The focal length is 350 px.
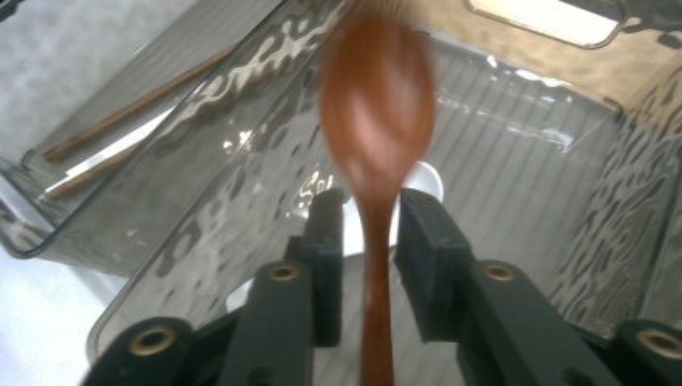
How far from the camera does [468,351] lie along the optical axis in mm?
73

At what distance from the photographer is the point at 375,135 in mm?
112

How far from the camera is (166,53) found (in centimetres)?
27.8

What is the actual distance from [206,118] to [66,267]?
144 mm

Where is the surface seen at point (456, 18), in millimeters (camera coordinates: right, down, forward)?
(79, -119, 237)

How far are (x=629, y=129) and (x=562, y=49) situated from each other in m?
0.062

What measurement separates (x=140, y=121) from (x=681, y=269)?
30.2 centimetres

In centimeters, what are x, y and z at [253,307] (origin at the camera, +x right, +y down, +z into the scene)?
(-1.6, 2.1, 6.2)

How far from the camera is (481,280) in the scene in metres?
0.071

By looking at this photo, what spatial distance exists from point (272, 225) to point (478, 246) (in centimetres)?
12.0

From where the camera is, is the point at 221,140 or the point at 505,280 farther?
the point at 221,140

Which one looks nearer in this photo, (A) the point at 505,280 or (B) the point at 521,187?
(A) the point at 505,280

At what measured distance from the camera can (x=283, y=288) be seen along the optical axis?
0.068 m

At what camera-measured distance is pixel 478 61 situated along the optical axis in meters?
0.244

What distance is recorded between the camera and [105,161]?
238mm

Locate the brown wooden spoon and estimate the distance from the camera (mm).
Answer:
(378, 121), 112 mm

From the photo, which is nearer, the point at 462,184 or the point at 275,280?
the point at 275,280

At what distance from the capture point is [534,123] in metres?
0.222
